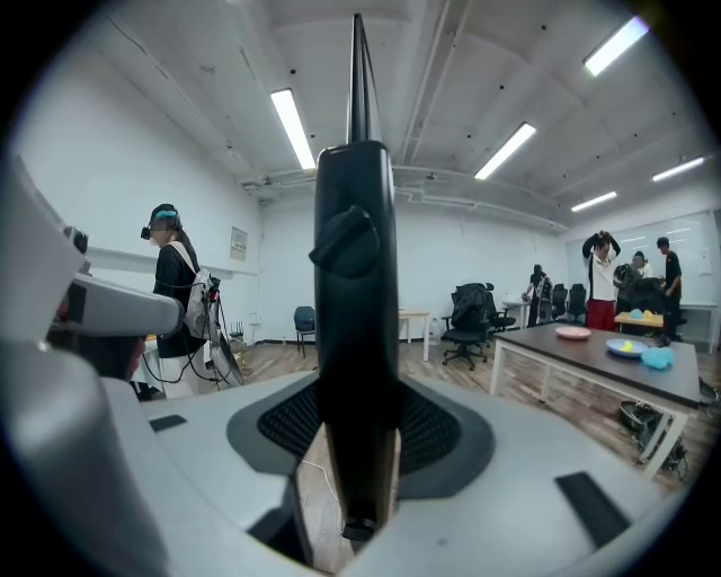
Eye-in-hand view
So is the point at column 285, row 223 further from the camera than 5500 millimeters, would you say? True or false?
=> False
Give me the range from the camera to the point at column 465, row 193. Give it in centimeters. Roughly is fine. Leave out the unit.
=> 306
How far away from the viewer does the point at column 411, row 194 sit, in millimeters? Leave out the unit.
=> 2870
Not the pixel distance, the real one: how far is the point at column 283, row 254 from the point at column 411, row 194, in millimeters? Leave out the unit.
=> 2797
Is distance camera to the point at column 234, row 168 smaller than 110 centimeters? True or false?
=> False
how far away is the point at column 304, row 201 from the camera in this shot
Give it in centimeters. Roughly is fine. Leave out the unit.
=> 329
